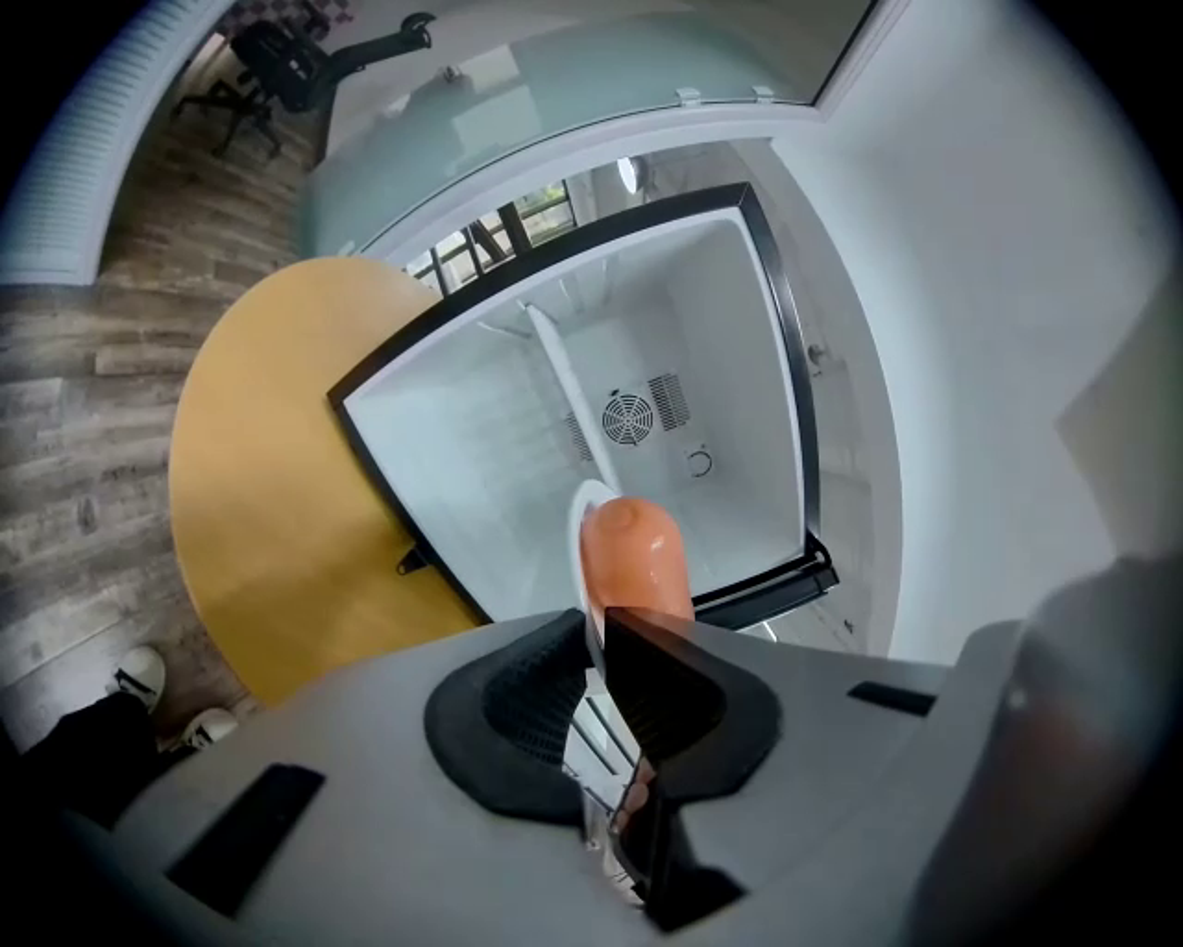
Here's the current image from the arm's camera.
The width across the round fan grille works out to 7.6 cm.
